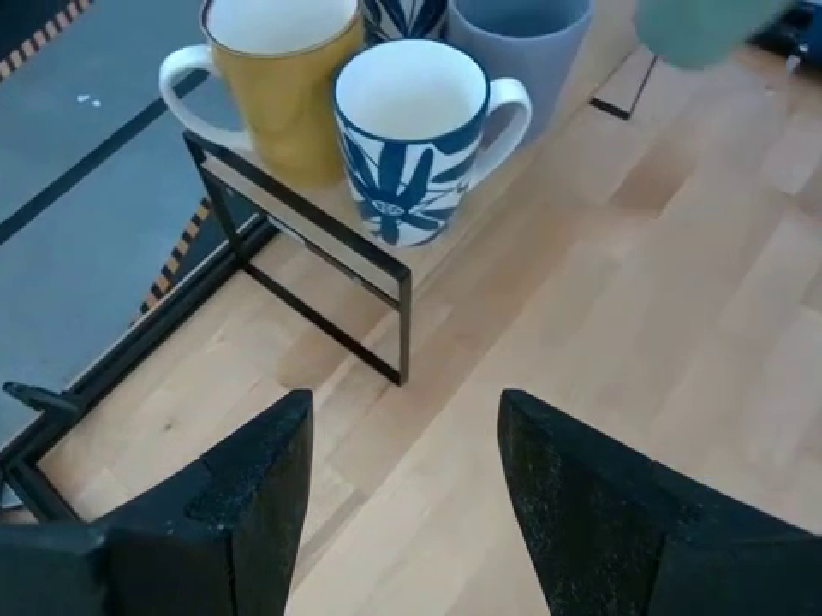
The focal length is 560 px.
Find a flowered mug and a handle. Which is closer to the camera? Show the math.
Flowered mug: pixel (418, 96), depth: about 29.6 cm
Handle: pixel (189, 59), depth: about 33.2 cm
Comparison: 29.6 < 33.2
Closer to the camera: flowered mug
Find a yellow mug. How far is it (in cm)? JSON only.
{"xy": [285, 41], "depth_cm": 32.1}
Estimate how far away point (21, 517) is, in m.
0.446
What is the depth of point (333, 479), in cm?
45.4
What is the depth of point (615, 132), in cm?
60.2
